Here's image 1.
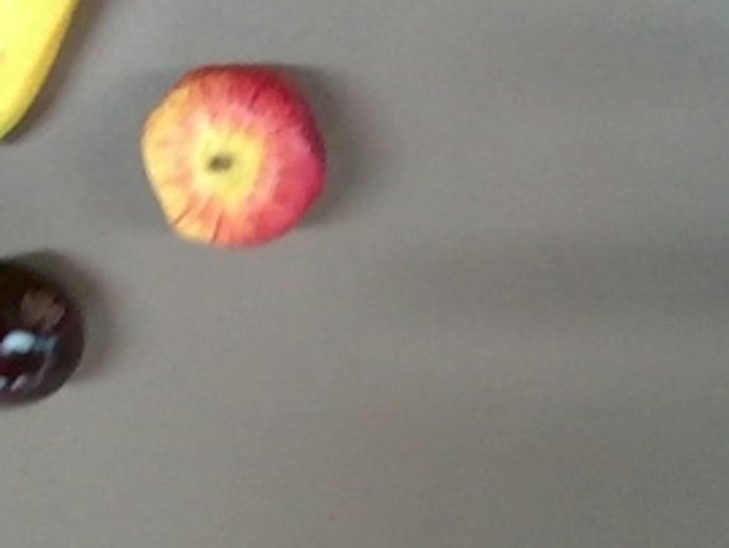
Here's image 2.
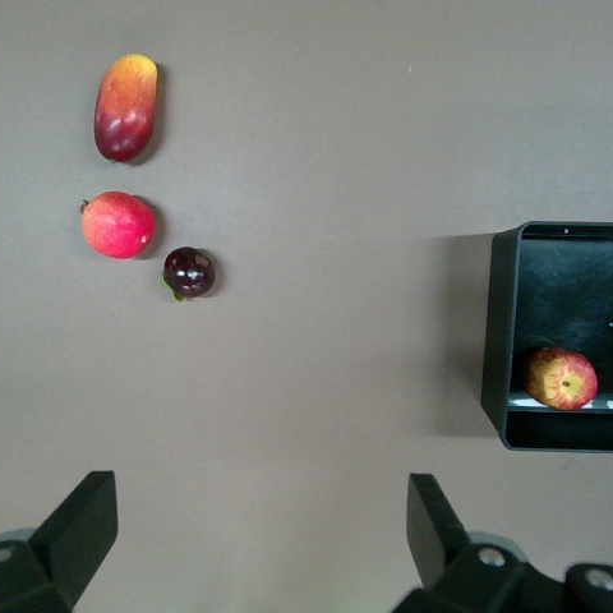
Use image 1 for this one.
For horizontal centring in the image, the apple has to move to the right.
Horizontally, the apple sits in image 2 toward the right.
